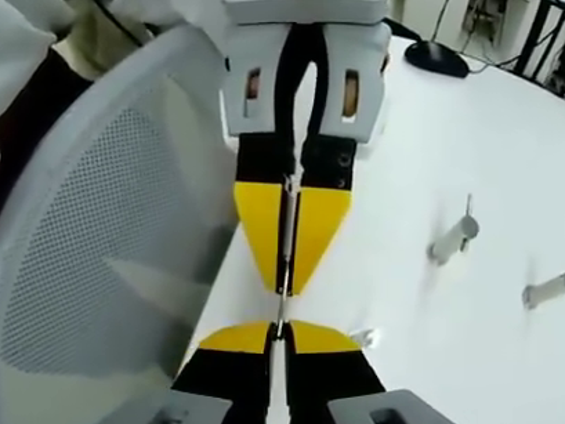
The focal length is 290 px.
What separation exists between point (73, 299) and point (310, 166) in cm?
21.1

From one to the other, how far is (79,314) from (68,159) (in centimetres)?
12.6

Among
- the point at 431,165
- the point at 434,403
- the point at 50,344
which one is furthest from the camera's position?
the point at 431,165

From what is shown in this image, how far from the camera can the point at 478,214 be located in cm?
26.5

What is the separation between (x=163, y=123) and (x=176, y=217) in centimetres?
9.1

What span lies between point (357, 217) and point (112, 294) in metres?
0.236

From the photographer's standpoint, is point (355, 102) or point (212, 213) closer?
point (355, 102)

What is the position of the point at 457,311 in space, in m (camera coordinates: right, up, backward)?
(0.162, -0.094, -0.225)

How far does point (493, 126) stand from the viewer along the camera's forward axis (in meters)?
0.318

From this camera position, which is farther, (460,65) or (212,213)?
(460,65)

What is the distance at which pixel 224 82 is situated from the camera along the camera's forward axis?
0.126 m

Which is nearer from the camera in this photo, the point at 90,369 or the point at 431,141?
the point at 90,369

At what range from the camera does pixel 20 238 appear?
0.146 m

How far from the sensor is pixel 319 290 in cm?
24.6

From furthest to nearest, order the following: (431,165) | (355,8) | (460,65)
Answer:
(460,65) → (431,165) → (355,8)

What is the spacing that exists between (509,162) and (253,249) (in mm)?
357

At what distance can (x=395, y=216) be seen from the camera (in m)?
0.272

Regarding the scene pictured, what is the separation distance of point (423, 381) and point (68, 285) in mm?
304

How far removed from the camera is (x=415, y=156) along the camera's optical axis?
0.302 meters

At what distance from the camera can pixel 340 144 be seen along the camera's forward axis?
11.4 cm

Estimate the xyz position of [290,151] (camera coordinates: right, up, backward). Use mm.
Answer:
(4, 27, -127)

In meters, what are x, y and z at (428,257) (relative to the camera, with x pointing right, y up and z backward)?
(0.138, -0.045, -0.250)

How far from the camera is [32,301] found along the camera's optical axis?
153mm
